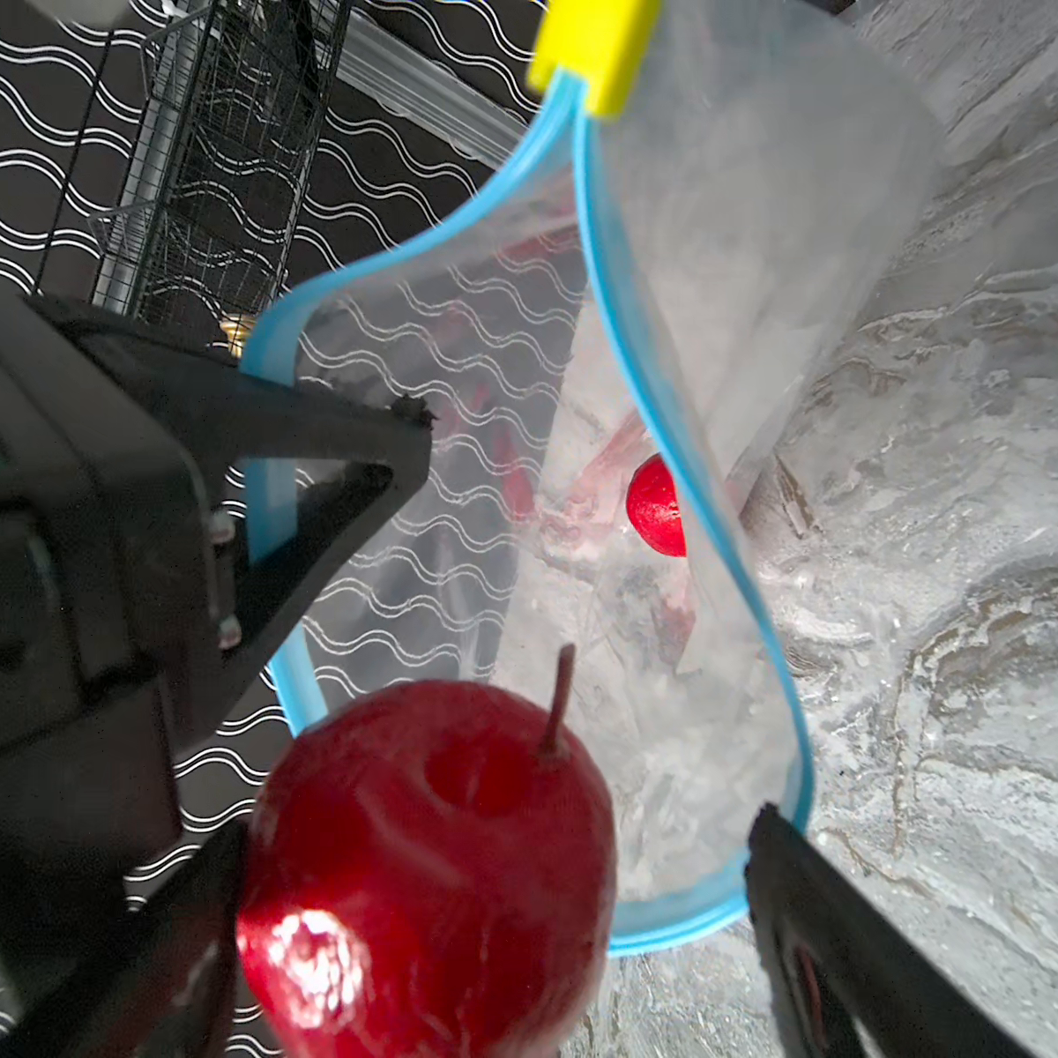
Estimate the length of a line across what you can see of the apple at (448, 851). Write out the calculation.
Physical span ~ 5.4 cm
Edge pixels: (247, 851), (615, 851)
Span in pixels = 615 - 247 = 368 px
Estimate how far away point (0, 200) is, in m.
0.445
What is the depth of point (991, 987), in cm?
21.2
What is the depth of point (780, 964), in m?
0.086
